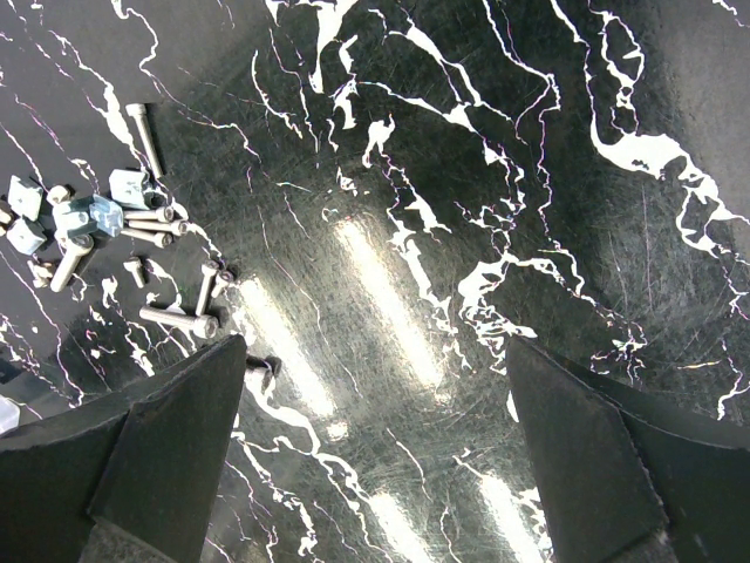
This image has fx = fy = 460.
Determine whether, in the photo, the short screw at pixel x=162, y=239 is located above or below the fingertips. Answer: Above.
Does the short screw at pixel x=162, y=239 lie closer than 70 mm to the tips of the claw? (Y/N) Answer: N.
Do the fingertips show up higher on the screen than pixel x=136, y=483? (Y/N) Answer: Y.
